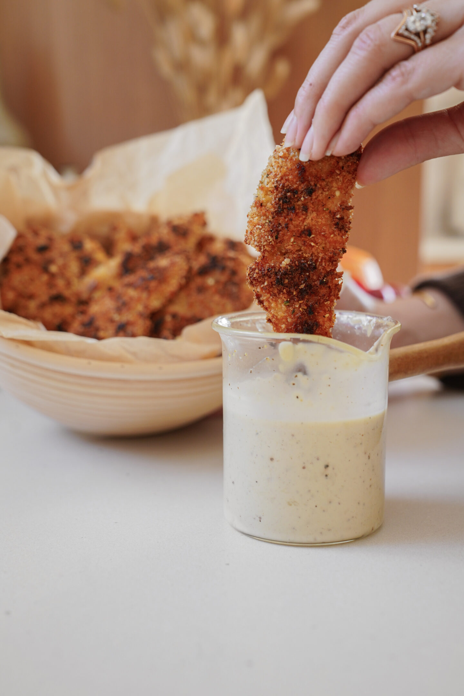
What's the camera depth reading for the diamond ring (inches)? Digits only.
14.5

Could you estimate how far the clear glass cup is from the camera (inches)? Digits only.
15.5

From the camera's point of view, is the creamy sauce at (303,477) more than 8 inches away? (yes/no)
yes

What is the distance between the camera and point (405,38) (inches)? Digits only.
14.6

